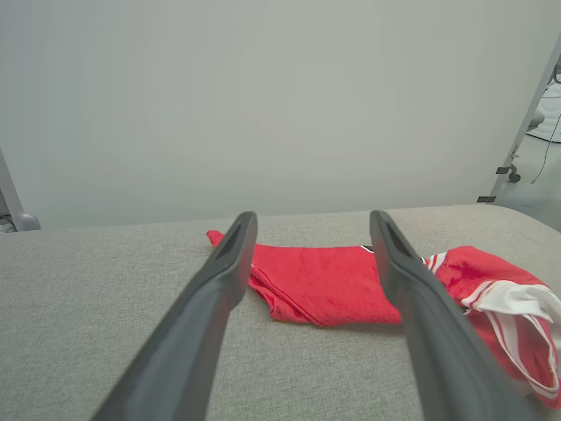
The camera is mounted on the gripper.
**Question:** Is the spot at [316, 289] or is the spot at [428, 136] the farther one from the camera?
**Answer:** spot at [428, 136]

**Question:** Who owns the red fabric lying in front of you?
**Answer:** Can't tell from the photo.

**Question:** I'm trying to figure out if the garment at [320, 280] or the spot at [294, 349] is closer to the camera. Which?
**Answer:** spot at [294, 349]

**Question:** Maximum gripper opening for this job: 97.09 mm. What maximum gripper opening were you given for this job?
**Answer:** 97.09 mm

**Question:** Depth of the spot at [412, 64] from the viewer in millimetres? Just the number.
**Answer:** 574

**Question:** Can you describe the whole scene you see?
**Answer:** Red fabric with some white parts lies loosely on a grey surface, with a plain pale wall or panel behind it. Two dark grey gripper fingers reach in from the bottom of the view. Some metal framing is visible at the sides.

**Question:** Straight-line distance, the garment at [320, 280] to the spot at [316, 289] in millimetres? Just the number.
**Answer:** 16

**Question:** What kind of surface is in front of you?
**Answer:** It is a plain grey, slightly speckled flat surface, like a tabletop.

